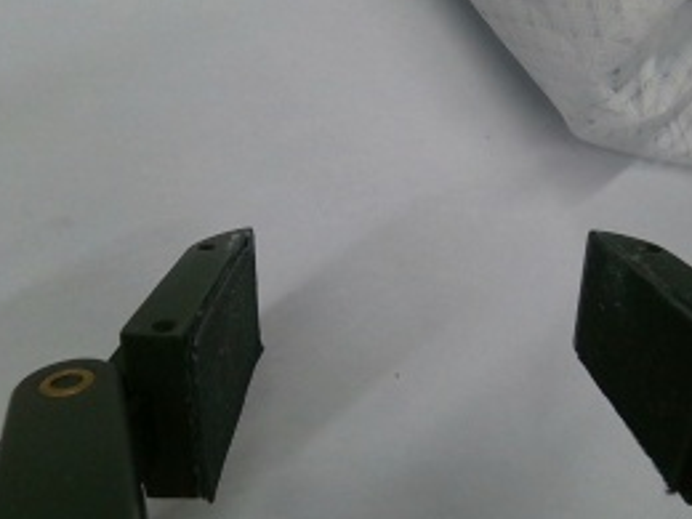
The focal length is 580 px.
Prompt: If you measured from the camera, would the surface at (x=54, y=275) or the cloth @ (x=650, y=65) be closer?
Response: The surface at (x=54, y=275).

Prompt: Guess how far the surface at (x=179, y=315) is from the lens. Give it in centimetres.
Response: 7 cm.

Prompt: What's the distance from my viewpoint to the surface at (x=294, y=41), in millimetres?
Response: 164 mm.

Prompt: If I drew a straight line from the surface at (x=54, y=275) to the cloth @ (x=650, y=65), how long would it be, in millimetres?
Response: 164 mm.

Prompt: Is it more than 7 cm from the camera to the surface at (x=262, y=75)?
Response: Yep.

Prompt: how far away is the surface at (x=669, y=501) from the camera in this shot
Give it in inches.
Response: 5 in.

